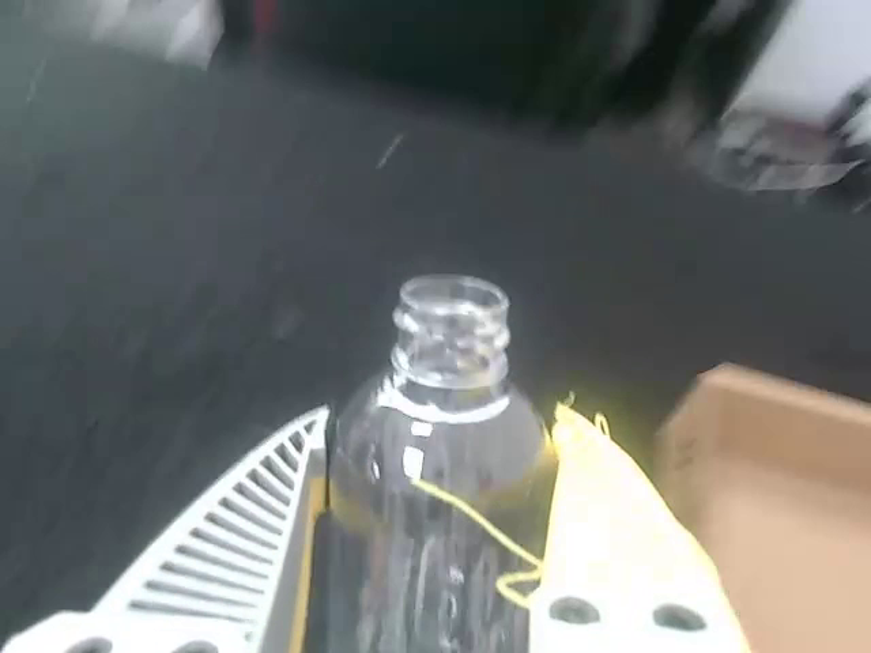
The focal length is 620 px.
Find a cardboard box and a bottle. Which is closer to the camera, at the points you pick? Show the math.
Cardboard box: at (764, 470), depth ≈ 28.9 cm
Bottle: at (442, 421), depth ≈ 11.0 cm
Comparison: 11.0 < 28.9
Closer to the camera: bottle
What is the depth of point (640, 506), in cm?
9.6
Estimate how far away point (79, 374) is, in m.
0.304
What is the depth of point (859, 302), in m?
0.369
